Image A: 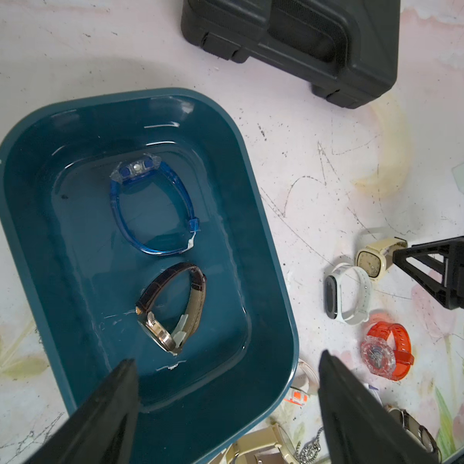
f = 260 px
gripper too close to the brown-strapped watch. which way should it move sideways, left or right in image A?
right
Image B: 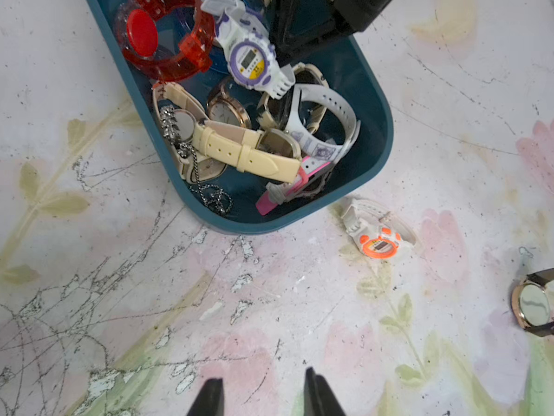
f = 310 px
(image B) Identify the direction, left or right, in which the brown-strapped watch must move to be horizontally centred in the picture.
left
